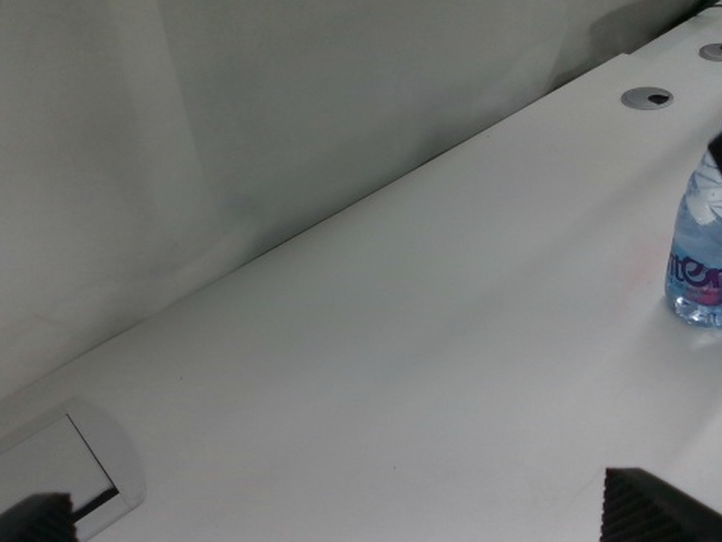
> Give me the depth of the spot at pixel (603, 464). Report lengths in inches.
15.8 inches
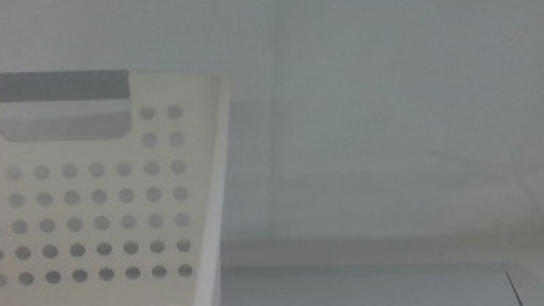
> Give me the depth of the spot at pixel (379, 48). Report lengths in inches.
21.7 inches
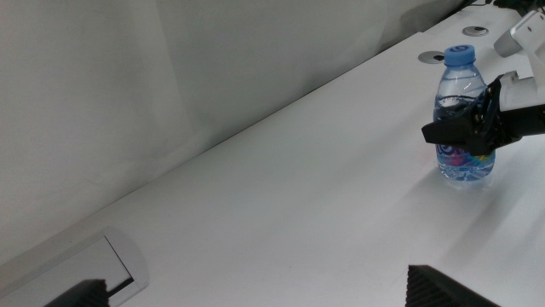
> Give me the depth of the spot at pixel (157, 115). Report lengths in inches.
21.6 inches
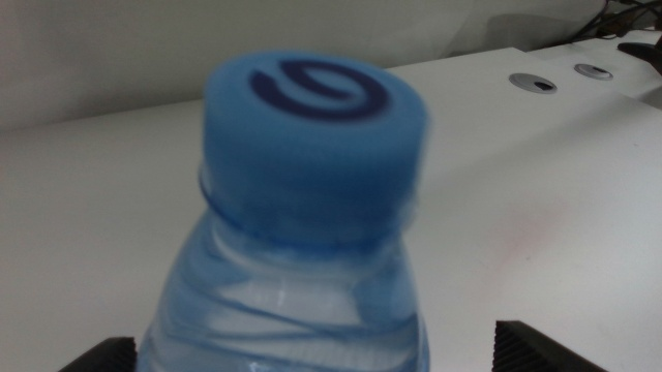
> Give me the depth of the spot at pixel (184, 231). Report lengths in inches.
10.4 inches
